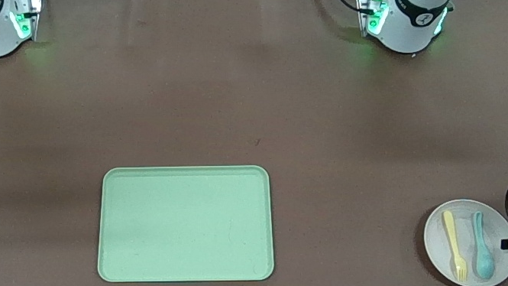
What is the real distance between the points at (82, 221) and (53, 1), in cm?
64.8
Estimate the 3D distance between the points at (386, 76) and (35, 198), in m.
0.909
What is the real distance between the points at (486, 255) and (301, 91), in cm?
56.0
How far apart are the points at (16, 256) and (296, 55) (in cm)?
84.6
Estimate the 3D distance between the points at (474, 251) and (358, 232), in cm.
24.7
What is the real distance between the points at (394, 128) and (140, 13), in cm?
71.3
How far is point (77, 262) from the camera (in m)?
1.111
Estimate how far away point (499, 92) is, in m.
1.247
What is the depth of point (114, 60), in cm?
129.6
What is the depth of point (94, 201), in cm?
115.7
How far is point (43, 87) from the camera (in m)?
1.274
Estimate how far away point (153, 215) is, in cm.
114.3
